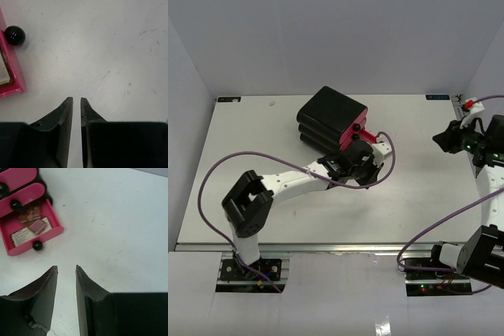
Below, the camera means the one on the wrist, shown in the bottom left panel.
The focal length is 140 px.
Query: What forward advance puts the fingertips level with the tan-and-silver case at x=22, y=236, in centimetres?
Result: Approx. 22.0 cm.
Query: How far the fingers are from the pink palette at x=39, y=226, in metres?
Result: It's 0.287 m.
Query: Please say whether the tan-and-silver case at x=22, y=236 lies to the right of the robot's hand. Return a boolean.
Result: False
